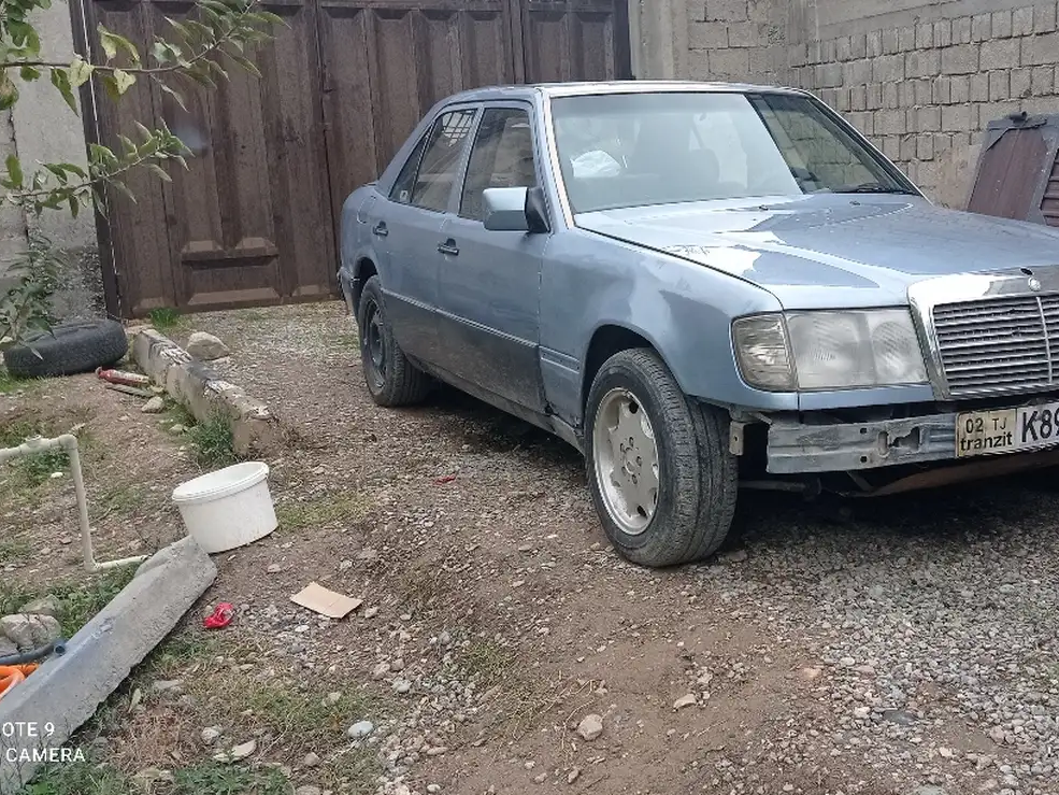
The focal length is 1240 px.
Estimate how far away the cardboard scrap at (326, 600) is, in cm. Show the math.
Edges: (290, 597), (362, 601)
Actual size: about 24.2 cm
Size in pixels = sqrt((362 - 290)^2 + (601 - 597)^2) = 72 px
Depth = focal length * actual size / size in pixels = 1240 * 24.2 / 72 = 416.8 cm
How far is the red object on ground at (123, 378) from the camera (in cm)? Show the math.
Edges: (96, 373), (151, 382)
Actual size: about 32.8 cm
Size in pixels = sqrt((151 - 96)^2 + (382 - 373)^2) = 56 px
Depth = focal length * actual size / size in pixels = 1240 * 32.8 / 56 = 726.3 cm
